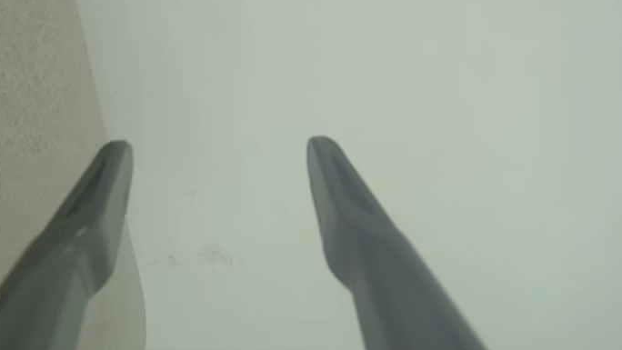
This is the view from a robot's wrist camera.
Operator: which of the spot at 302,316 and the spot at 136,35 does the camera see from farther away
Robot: The spot at 302,316
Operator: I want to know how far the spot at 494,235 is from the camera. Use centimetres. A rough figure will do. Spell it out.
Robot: Ninety-five centimetres
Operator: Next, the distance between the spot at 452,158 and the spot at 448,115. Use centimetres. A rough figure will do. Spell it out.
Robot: Nine centimetres
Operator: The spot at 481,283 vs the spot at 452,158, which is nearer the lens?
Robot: The spot at 452,158
